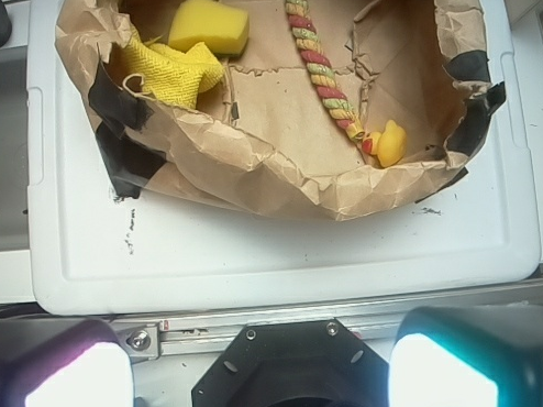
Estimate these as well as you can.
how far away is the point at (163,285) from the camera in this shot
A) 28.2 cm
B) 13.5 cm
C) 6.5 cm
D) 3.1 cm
A
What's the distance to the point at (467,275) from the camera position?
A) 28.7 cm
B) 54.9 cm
A
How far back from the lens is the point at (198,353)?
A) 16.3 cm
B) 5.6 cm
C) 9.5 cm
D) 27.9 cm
D
